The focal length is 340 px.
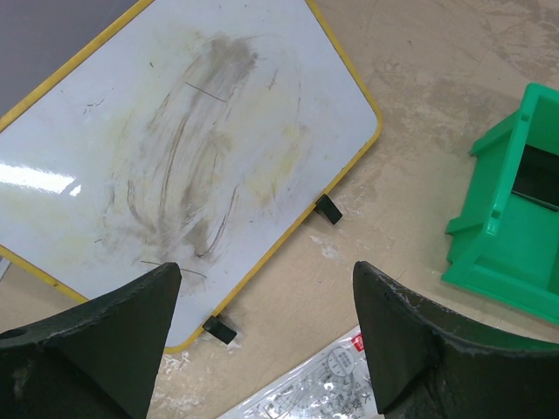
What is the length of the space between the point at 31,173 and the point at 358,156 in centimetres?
26.6

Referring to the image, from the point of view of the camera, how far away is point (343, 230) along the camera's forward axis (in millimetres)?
343

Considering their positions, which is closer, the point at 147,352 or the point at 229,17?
the point at 147,352

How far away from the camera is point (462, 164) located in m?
0.356

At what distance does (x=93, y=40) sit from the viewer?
22.1 centimetres

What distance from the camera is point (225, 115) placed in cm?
26.9

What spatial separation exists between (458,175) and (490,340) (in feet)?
1.076

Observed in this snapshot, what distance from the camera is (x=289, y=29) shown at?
0.276 meters

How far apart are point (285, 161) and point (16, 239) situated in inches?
8.09

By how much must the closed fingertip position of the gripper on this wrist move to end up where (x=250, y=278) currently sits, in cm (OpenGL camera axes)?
(-2.5, -4.0, -18.5)

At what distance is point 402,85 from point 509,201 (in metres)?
0.167

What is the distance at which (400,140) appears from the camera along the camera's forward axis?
0.362 metres

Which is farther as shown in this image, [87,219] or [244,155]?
[244,155]

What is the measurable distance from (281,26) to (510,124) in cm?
21.7

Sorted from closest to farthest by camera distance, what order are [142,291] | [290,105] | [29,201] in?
[142,291] < [29,201] < [290,105]

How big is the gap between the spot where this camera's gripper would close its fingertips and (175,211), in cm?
14.5

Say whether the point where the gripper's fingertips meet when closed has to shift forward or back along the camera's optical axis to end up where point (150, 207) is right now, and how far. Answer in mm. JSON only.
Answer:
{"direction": "forward", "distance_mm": 111}

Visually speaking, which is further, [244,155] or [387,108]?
[387,108]

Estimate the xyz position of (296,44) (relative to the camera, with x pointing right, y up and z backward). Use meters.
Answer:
(0.010, 0.140, -0.282)

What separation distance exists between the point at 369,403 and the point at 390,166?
0.230m

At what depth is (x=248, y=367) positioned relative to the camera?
12.49 inches

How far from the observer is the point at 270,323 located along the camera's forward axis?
32.5 cm

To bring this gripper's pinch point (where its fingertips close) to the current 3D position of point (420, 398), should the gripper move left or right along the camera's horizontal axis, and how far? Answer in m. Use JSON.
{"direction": "right", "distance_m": 0.040}

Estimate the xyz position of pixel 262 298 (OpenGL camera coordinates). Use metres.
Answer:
(-0.021, -0.084, -0.330)

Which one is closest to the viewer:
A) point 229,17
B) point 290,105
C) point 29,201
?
point 29,201

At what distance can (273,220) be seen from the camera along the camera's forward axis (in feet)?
1.010

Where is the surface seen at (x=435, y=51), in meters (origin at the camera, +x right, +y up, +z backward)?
(0.172, 0.183, -0.383)
